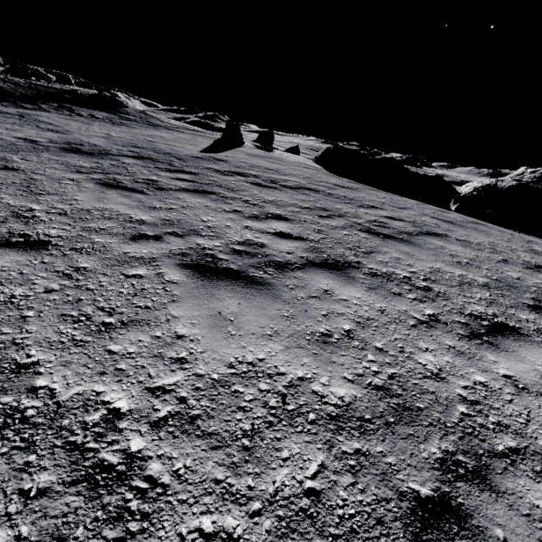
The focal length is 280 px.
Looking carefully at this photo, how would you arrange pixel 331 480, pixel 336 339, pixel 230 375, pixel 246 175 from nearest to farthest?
pixel 331 480
pixel 230 375
pixel 336 339
pixel 246 175

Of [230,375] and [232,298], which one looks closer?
[230,375]

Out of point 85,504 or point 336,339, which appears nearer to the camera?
point 85,504

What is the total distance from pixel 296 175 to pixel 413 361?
1014 centimetres

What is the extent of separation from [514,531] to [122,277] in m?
3.55

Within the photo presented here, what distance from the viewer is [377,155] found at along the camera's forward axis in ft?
68.4

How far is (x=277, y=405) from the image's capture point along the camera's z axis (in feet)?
6.48

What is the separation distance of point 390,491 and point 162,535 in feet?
3.95

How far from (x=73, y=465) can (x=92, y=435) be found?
0.16m

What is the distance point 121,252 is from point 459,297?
4.65 metres

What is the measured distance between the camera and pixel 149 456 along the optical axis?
156 centimetres

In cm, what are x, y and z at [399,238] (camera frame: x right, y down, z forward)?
(281, -73, 616)

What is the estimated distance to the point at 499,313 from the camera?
380cm

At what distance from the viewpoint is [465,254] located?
19.4ft

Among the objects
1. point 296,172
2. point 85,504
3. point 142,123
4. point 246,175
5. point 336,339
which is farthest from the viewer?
point 142,123

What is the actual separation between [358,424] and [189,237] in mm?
3400

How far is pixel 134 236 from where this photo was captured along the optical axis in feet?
13.2

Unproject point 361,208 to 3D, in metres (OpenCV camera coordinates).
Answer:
(2.64, -1.84, 8.21)

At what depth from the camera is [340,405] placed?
2.06 meters

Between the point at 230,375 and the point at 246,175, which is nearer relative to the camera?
the point at 230,375

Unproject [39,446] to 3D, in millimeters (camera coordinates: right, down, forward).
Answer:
(-1236, 936, 1518)

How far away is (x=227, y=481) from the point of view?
1514mm

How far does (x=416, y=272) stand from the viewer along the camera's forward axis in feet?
15.1
